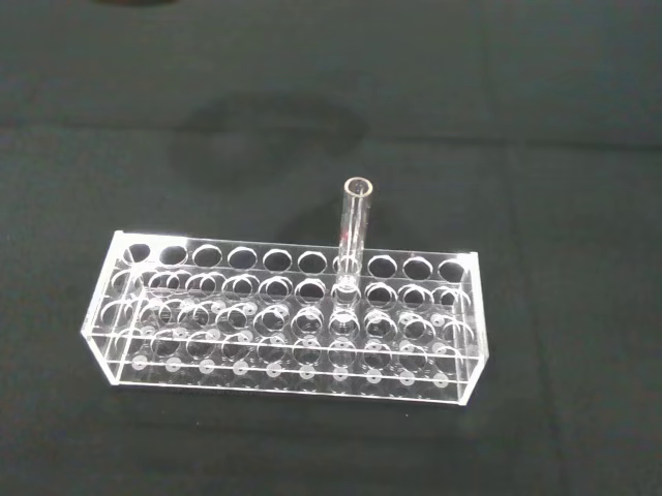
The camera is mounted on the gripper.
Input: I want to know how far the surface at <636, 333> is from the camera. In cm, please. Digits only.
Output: 49.2
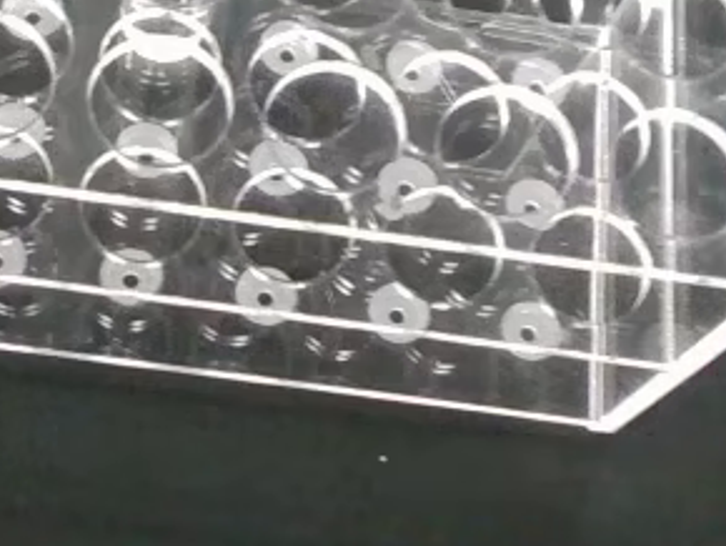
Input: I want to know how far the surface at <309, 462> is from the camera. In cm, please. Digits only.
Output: 26.6
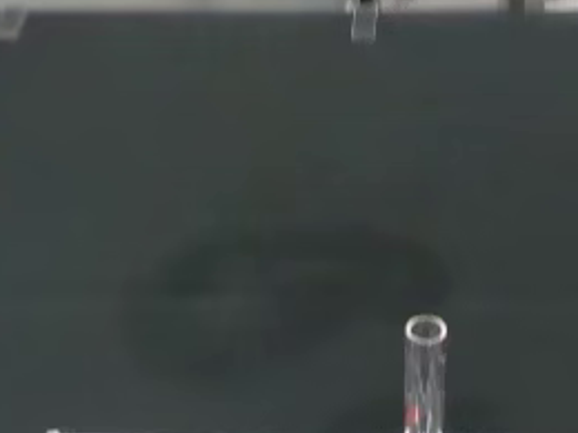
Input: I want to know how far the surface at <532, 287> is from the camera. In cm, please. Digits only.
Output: 77.0
